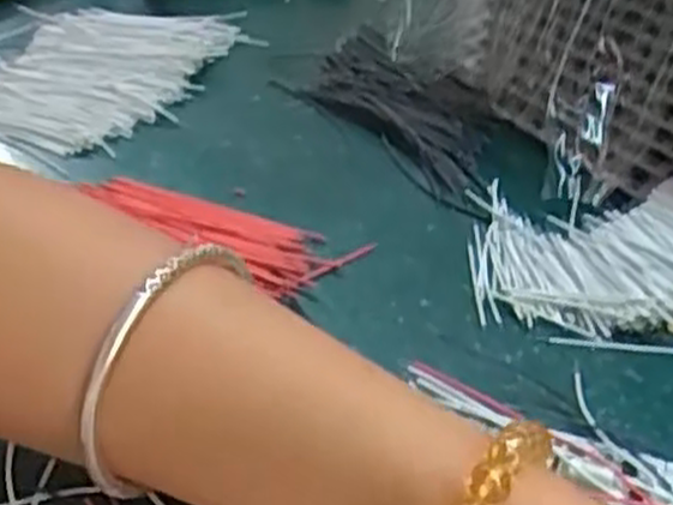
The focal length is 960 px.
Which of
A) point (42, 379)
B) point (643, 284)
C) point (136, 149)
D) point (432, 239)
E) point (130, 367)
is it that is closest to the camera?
point (130, 367)

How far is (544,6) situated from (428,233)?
0.102m

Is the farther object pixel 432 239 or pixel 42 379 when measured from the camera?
pixel 432 239

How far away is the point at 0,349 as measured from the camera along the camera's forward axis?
22.8 cm

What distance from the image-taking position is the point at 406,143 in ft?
1.277

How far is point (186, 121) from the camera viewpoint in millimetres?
418

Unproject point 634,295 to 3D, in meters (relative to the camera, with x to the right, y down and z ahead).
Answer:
(0.098, 0.014, 0.313)

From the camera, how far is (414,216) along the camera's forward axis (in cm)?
36.2

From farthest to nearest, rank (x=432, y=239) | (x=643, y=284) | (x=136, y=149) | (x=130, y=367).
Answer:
(x=136, y=149) > (x=432, y=239) > (x=643, y=284) > (x=130, y=367)

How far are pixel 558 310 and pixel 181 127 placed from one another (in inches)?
7.30

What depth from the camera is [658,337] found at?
309 millimetres

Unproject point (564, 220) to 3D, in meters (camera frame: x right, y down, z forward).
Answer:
(0.082, -0.012, 0.345)

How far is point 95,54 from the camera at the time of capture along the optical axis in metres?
0.454

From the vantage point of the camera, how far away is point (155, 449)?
0.694ft

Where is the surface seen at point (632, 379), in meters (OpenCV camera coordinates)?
(0.093, 0.040, 0.298)

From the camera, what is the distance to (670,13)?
350mm

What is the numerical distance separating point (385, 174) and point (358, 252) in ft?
0.167

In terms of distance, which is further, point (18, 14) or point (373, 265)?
point (18, 14)

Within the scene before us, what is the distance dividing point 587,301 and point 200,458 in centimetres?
16.0

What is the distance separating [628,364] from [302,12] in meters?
0.268

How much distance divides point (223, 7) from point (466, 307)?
0.247 meters

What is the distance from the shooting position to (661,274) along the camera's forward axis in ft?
1.044

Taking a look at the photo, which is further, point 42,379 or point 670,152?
point 670,152
